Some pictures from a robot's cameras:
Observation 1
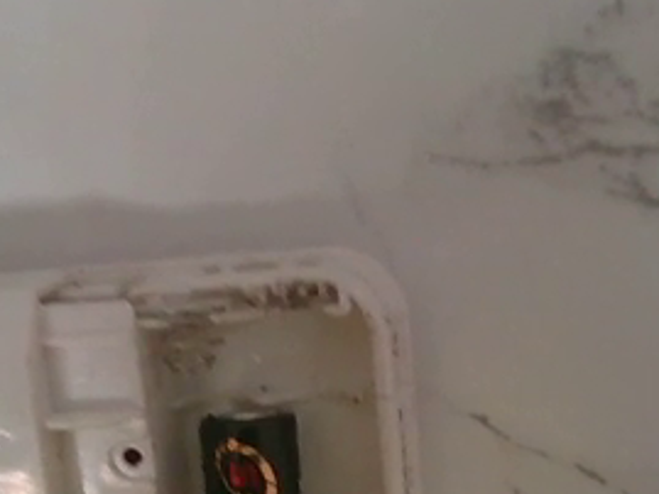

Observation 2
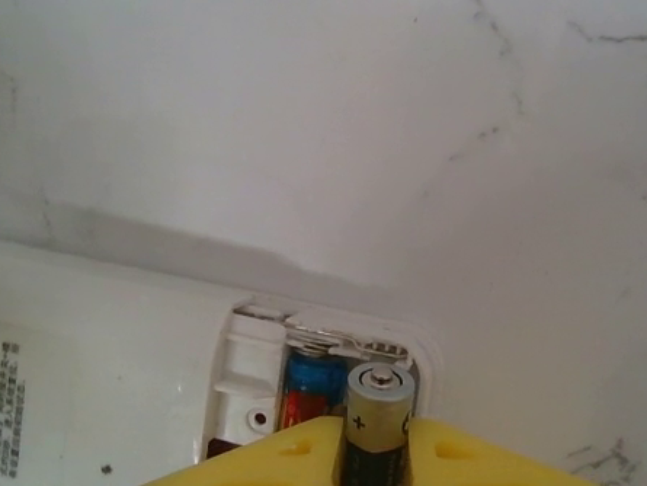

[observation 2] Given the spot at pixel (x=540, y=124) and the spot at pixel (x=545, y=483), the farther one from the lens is the spot at pixel (x=540, y=124).
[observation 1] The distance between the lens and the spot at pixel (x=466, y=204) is 10.3 cm.
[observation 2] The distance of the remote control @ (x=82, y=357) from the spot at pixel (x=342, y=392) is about 4.7 cm.
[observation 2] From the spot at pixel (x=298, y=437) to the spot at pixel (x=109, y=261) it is 6.2 cm.
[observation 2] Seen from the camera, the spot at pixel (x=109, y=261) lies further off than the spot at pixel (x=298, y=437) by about 4.0 cm.
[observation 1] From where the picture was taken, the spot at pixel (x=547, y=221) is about 10.3 cm away.
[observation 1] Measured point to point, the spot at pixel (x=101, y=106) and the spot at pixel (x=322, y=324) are 3.4 cm apart.
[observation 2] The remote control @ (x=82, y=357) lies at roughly 10.5 cm from the camera.
